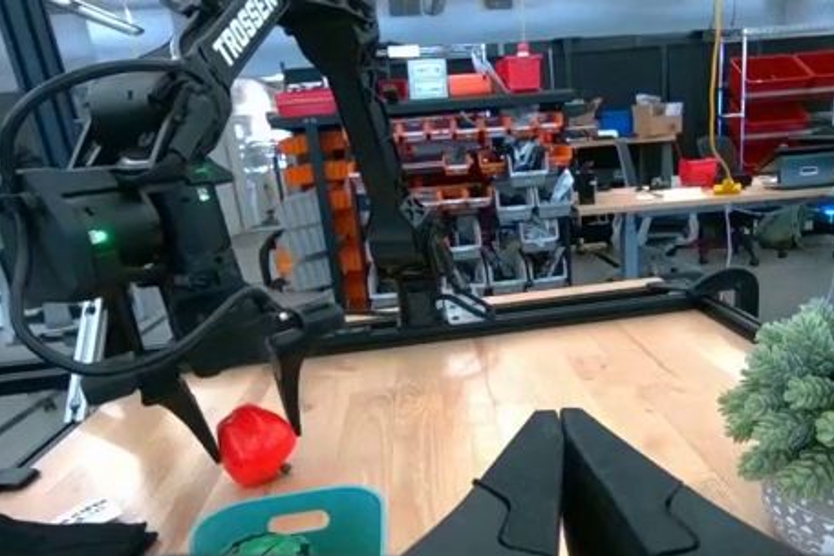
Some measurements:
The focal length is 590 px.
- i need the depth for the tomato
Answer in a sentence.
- From the lens, the tomato is about 17.4in away.
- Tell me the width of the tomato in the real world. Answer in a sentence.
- The true width of the tomato is 2.4in.
